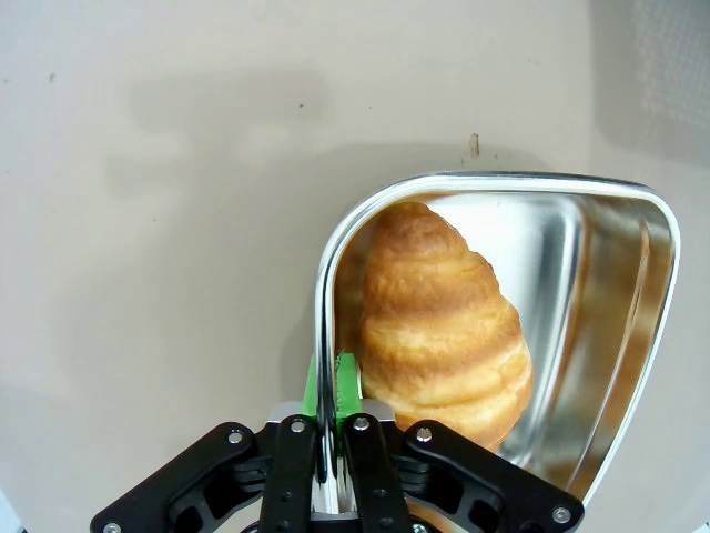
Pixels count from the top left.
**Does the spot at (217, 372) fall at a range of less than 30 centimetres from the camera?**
Yes

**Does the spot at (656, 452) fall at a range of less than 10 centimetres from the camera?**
No

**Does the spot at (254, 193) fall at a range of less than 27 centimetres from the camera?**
Yes

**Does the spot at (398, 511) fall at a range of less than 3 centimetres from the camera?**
No

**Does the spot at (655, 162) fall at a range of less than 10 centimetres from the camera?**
No

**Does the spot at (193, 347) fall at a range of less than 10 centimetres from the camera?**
No

